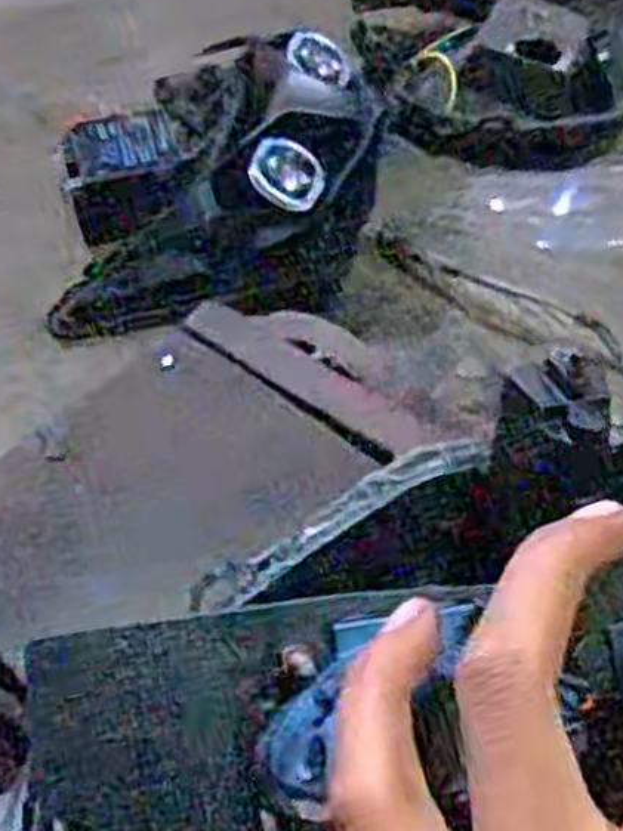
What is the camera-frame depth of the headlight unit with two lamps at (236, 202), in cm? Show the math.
Edge pixels: (59, 149), (380, 149)
Real size parallel to the image plane ~ 29.2 cm
Size in pixels = 380 - 59 = 321 px
Focal length ~ 1050 px
Distance = focal length * real size / size in pixels = 1050 * 29.2 / 321 = 95.5 cm
